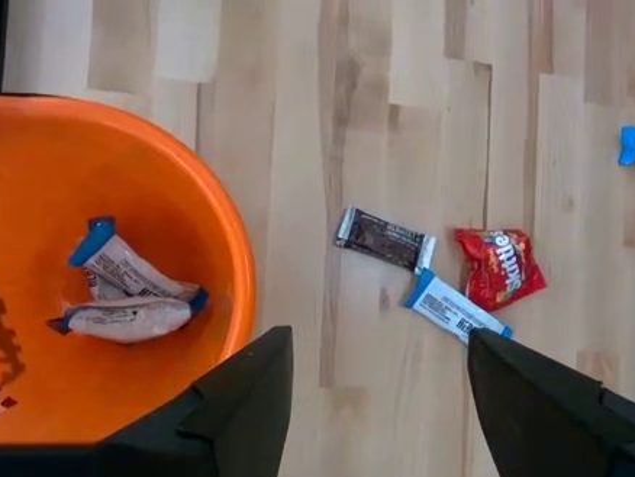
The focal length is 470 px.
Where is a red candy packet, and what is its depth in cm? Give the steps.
Location: (505, 277)
Edge pixels: (495, 231), (508, 304)
Apparent size = √((508 - 495)² + (304 - 231)²) = 74 px
Actual size ≈ 5.9 cm
Depth = focal length · actual size / apparent size = 470 · 5.9 / 74 = 37.5 cm
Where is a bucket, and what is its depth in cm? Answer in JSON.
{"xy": [22, 166], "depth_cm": 23.0}
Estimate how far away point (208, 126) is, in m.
0.34
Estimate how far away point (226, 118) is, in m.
0.34
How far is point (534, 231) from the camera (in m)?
0.39
